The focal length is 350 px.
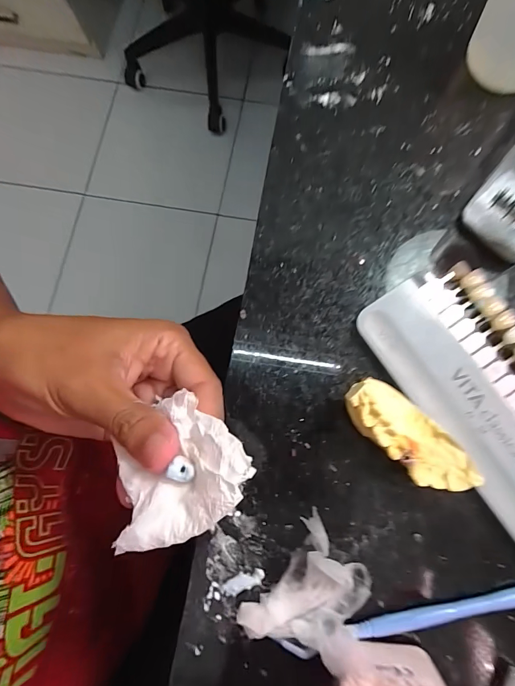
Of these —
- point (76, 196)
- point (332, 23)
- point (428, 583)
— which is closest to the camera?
point (428, 583)

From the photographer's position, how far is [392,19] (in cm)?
21.3

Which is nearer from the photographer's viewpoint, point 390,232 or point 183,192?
point 390,232

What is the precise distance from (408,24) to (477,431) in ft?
0.797

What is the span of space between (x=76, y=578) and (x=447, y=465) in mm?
275

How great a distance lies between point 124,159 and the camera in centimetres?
136.2

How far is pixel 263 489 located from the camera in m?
0.163

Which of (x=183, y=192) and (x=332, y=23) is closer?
(x=332, y=23)

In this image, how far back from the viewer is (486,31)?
0.185m

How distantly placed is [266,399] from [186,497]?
0.188ft

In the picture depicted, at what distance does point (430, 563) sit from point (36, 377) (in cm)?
19.3

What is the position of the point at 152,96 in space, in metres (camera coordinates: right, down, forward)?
(-0.322, -0.796, 1.235)

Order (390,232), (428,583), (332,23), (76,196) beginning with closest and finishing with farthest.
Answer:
(428,583) < (390,232) < (332,23) < (76,196)

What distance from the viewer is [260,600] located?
0.499 feet

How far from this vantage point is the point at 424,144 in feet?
0.636

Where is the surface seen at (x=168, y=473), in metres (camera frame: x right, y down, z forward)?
(-0.033, 0.052, 0.141)

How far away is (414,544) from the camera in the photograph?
150 millimetres

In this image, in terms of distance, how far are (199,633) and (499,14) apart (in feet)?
1.105

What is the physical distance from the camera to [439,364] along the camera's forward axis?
16.2 centimetres

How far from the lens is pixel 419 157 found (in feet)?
0.630

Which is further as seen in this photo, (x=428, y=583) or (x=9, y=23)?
(x=9, y=23)

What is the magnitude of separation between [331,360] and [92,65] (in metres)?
1.540

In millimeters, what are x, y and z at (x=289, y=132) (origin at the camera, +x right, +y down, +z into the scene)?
(21, -119, 205)
